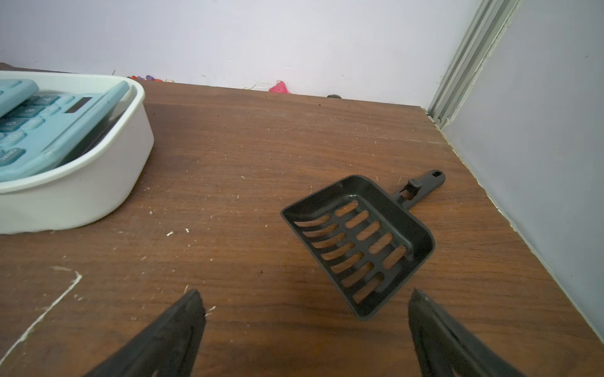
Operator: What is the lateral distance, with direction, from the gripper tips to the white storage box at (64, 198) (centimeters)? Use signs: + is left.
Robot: 17.9
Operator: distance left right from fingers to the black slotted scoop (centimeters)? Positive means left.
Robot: -6.2
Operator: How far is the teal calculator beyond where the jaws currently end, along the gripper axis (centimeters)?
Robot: 10.6
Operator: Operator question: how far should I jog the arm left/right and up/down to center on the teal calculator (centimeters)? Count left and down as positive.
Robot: (20.5, -4.2)
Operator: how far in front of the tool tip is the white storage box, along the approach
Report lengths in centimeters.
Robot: 7.2
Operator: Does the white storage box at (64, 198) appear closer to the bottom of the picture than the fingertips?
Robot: no
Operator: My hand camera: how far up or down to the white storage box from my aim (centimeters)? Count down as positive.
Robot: -0.8
